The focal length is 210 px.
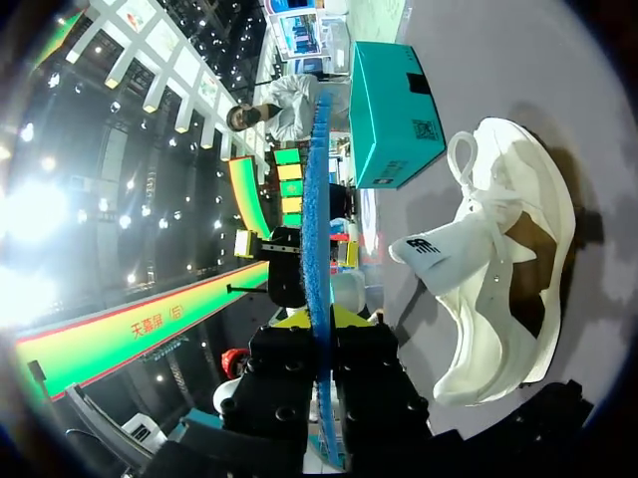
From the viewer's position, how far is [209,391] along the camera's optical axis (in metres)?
4.671

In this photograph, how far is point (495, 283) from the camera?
0.109 m

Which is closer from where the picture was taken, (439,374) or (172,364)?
(439,374)

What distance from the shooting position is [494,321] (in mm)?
101

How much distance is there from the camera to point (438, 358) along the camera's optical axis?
34.9cm

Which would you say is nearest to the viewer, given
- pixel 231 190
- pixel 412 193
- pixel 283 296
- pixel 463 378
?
pixel 463 378

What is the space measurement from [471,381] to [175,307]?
5827mm

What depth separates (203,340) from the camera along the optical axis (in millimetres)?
5174

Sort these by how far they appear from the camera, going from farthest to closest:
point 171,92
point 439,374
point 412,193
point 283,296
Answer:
point 171,92 > point 412,193 > point 439,374 > point 283,296

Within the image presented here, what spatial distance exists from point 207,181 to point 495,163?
23.180 ft

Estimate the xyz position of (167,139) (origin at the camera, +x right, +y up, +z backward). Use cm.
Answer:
(-402.0, 230.6, -400.9)

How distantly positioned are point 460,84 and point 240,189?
7555 mm

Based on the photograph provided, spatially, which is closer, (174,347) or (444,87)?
(444,87)

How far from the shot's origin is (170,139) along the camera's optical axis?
4.112 metres

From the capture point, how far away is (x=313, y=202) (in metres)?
0.071

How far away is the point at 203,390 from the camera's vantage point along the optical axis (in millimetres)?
4427

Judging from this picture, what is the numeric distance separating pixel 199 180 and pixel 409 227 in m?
6.530

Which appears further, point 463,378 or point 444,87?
point 444,87

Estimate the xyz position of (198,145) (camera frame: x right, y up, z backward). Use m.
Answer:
(-3.791, 2.532, -5.268)

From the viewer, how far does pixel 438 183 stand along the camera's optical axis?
0.379 m

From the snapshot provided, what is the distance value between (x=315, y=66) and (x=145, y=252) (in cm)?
756.7

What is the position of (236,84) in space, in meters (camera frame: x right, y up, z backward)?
(-3.414, 5.701, -6.366)

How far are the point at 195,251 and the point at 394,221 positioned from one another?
246.63 inches
